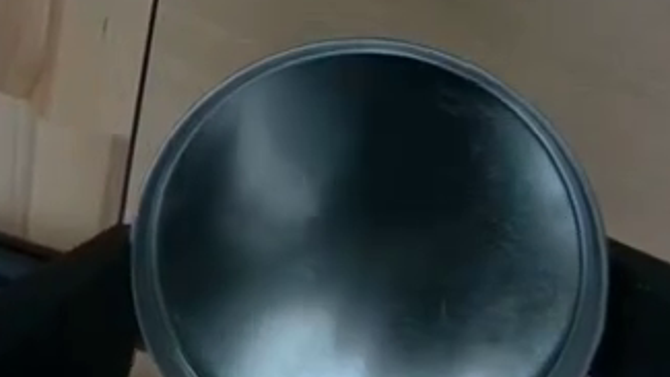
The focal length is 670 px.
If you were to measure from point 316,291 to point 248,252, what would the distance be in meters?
0.011

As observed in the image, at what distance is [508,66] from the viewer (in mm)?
180

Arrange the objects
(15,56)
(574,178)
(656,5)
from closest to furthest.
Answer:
1. (574,178)
2. (656,5)
3. (15,56)

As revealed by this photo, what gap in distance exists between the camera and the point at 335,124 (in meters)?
0.093

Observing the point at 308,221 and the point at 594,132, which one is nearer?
the point at 308,221

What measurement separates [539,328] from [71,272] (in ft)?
0.203

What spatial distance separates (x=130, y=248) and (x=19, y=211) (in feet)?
0.689

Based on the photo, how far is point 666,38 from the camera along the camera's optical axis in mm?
171

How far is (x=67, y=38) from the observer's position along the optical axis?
253mm

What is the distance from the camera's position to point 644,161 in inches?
7.06

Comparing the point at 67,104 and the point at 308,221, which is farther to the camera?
the point at 67,104

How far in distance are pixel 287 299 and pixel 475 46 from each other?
0.110 meters

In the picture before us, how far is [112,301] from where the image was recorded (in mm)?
89

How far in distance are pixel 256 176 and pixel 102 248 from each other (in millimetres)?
24

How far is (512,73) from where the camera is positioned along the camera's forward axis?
0.180 metres

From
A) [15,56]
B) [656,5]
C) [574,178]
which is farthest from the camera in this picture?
[15,56]

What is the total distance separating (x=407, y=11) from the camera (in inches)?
7.13

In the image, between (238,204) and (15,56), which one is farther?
(15,56)

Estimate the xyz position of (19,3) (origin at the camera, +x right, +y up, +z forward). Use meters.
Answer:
(-0.125, 0.073, 0.254)

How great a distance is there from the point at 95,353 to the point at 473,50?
0.131m

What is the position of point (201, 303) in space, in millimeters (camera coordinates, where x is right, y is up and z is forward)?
(-19, -16, 96)

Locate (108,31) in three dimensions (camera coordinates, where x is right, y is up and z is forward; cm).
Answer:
(-8.7, 6.0, 24.9)

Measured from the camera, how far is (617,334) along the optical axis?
0.095m
